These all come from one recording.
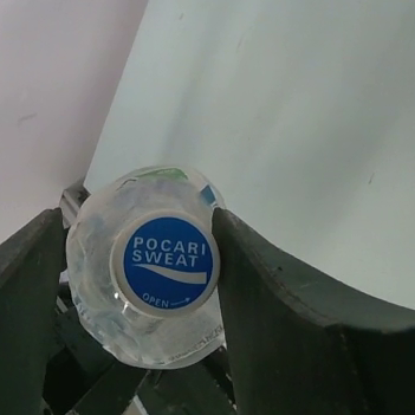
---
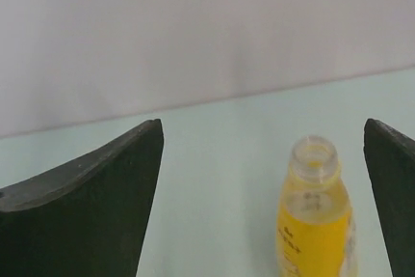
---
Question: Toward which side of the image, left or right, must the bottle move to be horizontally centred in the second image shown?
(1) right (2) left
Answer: 2

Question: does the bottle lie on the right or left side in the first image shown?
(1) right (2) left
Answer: 2

